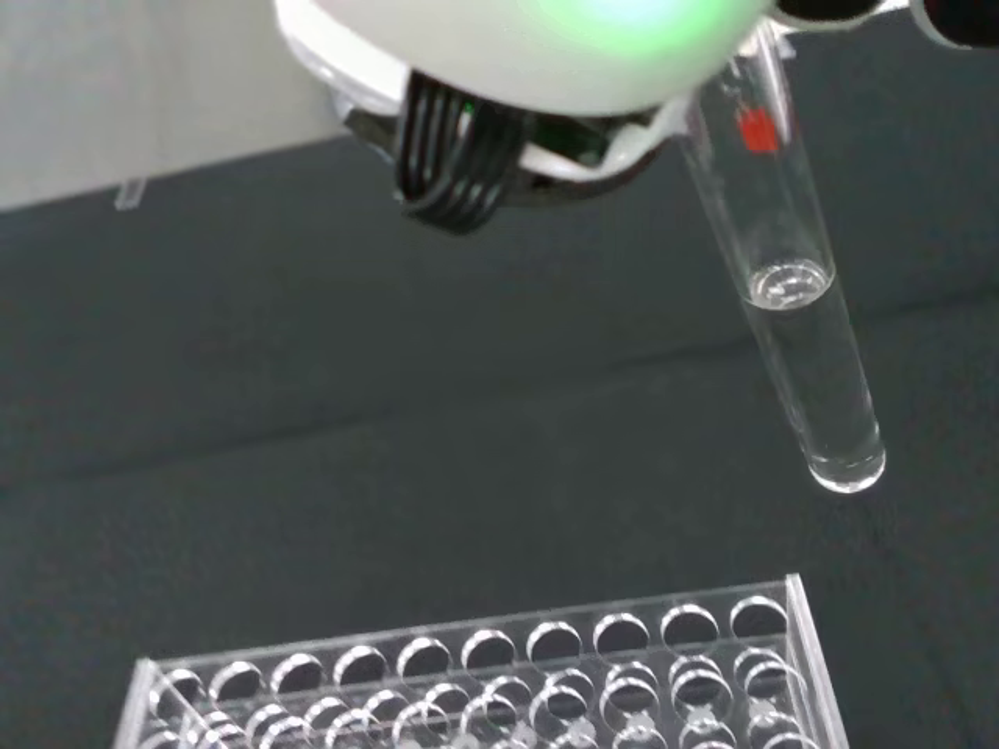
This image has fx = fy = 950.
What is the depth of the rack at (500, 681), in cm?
34.7
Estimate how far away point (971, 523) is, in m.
0.418
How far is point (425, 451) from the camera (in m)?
0.510
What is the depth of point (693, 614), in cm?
34.0
